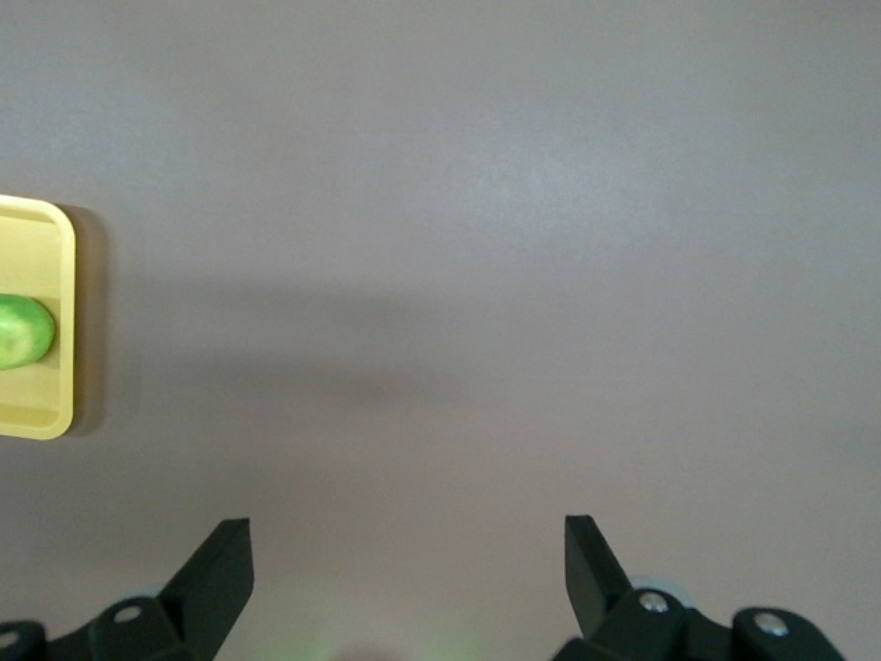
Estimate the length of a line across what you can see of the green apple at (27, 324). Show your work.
Actual size ≈ 7.0 cm
Edge pixels: (27, 298), (27, 364)
Apparent size = 364 - 298 = 66 px
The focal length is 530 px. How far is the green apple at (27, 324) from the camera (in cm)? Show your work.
Depth = focal length * actual size / apparent size = 530 * 7.0 / 66 = 56.2 cm
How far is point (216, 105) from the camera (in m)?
0.550
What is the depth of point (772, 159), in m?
0.554
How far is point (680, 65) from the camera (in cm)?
53.9
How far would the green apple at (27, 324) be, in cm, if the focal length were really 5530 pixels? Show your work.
Depth = focal length * actual size / apparent size = 5530 * 7.0 / 66 = 586.5 cm
